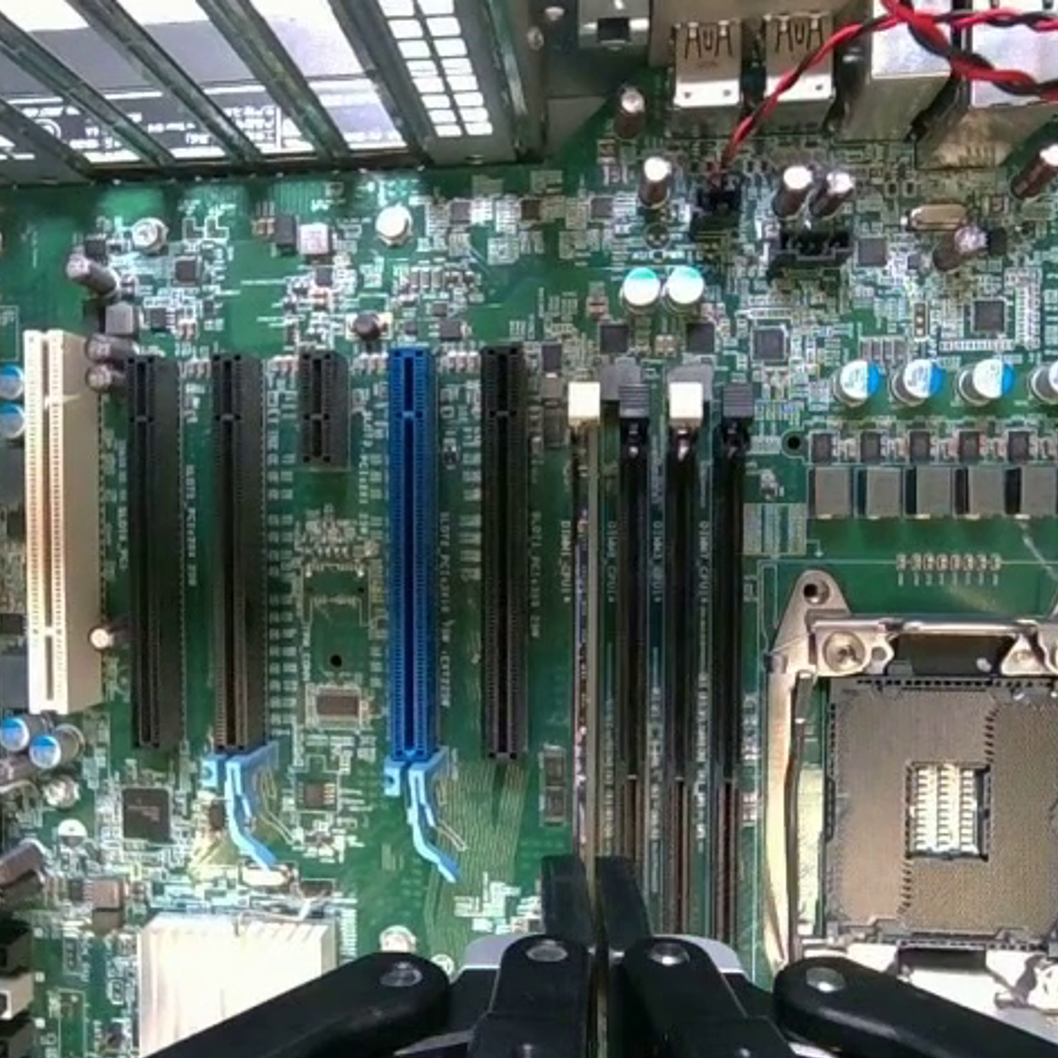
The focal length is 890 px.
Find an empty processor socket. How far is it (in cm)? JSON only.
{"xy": [946, 796], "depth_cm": 19.1}
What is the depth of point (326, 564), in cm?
20.6
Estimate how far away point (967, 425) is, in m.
0.19
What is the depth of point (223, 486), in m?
0.20
